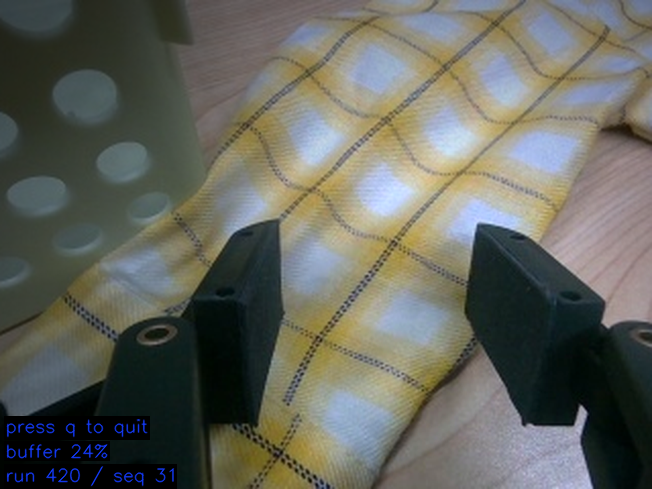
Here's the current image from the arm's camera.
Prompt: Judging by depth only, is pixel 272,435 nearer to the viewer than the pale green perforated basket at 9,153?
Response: no

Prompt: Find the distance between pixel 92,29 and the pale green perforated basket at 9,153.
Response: 25 millimetres

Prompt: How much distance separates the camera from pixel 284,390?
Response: 98 millimetres.

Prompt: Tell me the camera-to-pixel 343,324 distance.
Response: Maybe 106 millimetres.

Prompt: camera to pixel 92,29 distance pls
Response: The camera is 62 millimetres from pixel 92,29.

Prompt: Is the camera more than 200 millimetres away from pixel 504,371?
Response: no

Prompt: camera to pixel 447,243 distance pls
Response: It's 116 millimetres away.

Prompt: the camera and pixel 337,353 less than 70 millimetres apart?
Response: no

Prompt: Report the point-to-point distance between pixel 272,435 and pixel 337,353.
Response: About 22 millimetres, straight-line.

